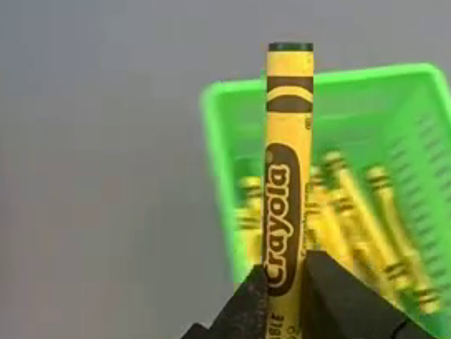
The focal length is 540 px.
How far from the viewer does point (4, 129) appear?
0.28 meters

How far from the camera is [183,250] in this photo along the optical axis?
10.30 inches

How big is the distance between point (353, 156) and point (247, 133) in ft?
0.20

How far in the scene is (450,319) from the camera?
0.25 metres

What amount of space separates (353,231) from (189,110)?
4.26 inches

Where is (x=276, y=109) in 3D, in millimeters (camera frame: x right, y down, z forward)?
(9, -11, 97)

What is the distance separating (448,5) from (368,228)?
0.579 ft

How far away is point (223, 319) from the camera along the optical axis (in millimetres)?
74

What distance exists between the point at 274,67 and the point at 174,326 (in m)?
0.18

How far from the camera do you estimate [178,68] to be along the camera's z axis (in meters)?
0.31

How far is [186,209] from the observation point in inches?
10.65

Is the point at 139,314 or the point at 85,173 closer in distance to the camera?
the point at 139,314

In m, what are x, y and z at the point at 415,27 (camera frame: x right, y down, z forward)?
(0.118, -0.088, 0.340)

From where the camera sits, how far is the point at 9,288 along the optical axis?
244 millimetres

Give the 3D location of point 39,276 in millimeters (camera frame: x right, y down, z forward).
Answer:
(-87, 50, 247)

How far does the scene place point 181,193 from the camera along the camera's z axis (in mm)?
274

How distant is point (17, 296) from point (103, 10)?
171mm

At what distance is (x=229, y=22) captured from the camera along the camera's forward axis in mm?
324

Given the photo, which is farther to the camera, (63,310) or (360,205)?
(360,205)

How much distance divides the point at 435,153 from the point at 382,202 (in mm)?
40

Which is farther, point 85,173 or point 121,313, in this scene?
point 85,173
